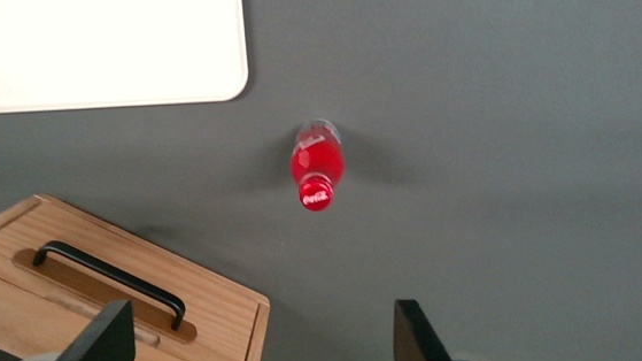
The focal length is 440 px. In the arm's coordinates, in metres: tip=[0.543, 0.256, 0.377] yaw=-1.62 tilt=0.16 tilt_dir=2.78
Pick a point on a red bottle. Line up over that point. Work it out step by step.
Red bottle: pixel (318, 164)
Spot straight below the gripper: (295, 111)
Gap right in the picture: about 0.025 m
Gap up in the picture: about -0.026 m
Picture right, in the arm's axes = (cos(yaw), sin(yaw)) = (cos(-1.62), sin(-1.62)) = (-0.049, -0.999)
Picture up, in the arm's axes = (-sin(yaw), cos(yaw)) = (0.999, -0.049)
Move = gap right * picture right + gap up * picture up = 0.025 * (-0.049, -0.999) + (-0.026) * (0.999, -0.049) = (-0.027, -0.024) m
New position = tip + move = (0.543, 0.256) + (-0.027, -0.024) = (0.516, 0.232) m
Distance to move = sqrt((-0.027)^2 + (-0.024)^2) = 0.036 m
Lined up before the move (within 0.02 m)? 0.036 >= 0.02, so no
